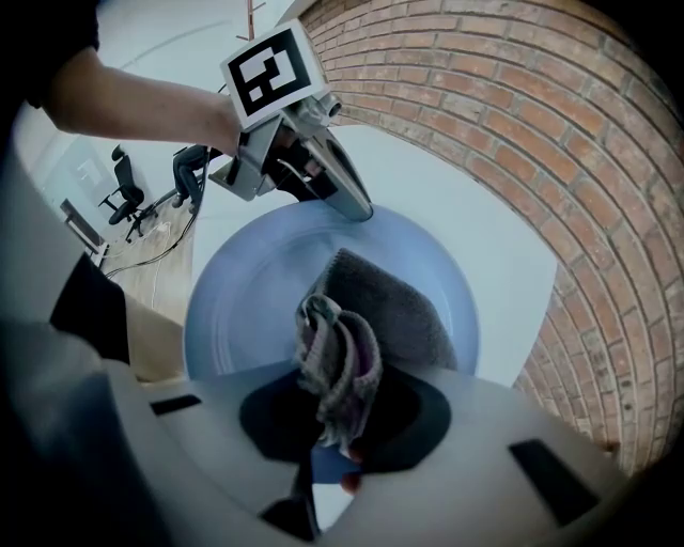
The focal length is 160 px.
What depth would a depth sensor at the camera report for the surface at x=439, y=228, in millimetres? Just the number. 219
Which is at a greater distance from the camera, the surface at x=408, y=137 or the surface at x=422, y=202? surface at x=408, y=137
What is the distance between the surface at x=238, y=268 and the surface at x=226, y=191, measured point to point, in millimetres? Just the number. 233
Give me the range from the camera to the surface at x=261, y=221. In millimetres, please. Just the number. 163
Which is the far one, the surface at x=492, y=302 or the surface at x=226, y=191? surface at x=226, y=191
